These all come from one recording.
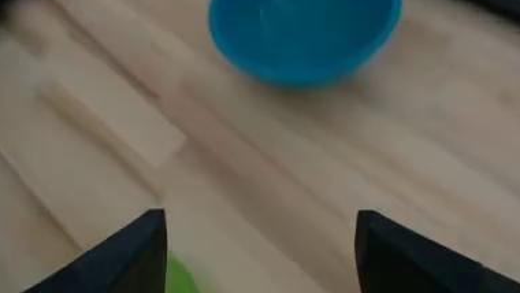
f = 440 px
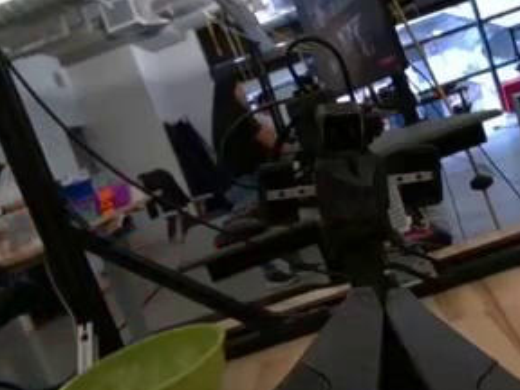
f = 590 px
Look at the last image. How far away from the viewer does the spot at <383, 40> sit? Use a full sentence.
The spot at <383, 40> has a depth from the camera of 123.1 centimeters.
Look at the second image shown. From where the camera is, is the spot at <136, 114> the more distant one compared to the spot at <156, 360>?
Yes.
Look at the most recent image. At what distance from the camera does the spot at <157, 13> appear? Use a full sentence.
The camera sees the spot at <157, 13> at a depth of 529.9 centimeters.
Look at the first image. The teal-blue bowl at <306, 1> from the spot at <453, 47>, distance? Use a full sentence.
The distance of the teal-blue bowl at <306, 1> from the spot at <453, 47> is about 13.2 centimeters.
